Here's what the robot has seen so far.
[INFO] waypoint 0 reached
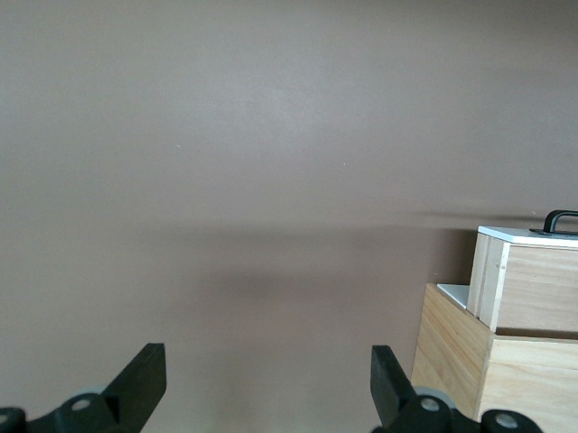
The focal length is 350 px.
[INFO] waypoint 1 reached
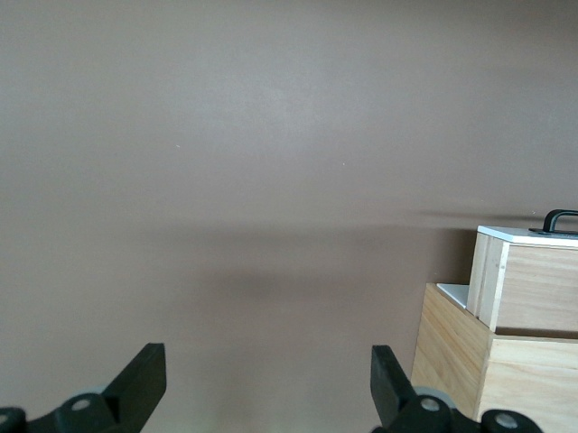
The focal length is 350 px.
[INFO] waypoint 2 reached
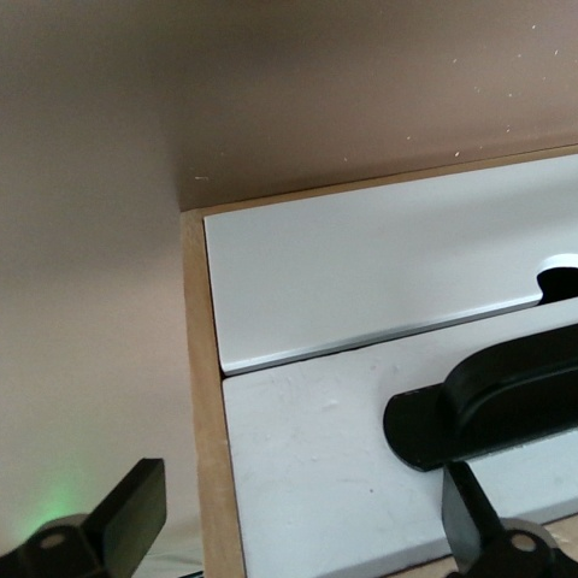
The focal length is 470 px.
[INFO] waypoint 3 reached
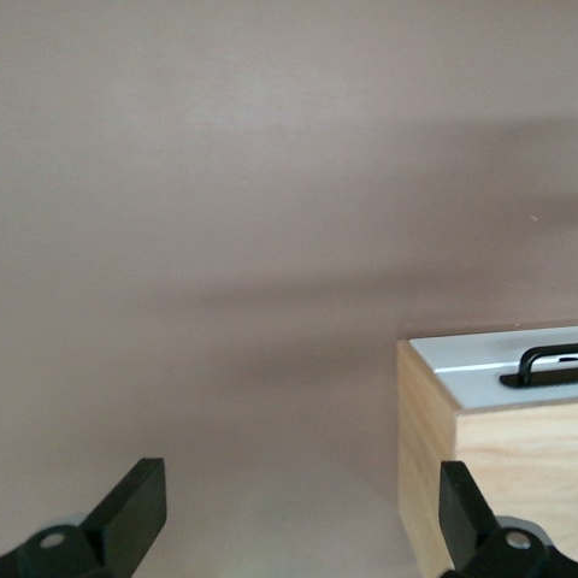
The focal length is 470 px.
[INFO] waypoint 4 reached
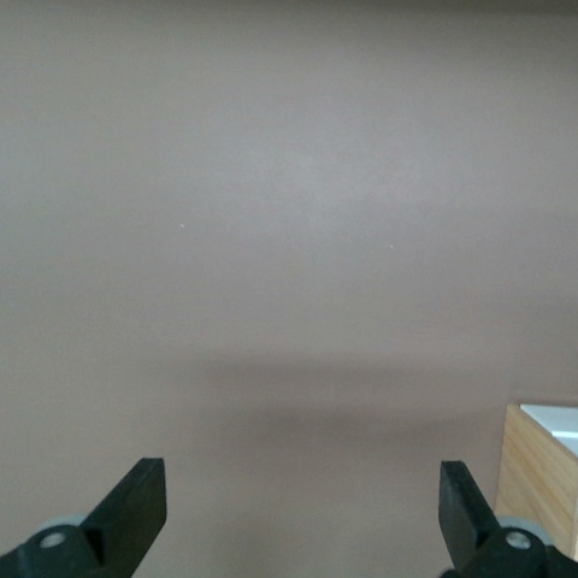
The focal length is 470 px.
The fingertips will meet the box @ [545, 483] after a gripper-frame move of 24 centimeters to the right, 17 centimeters down and 33 centimeters forward.
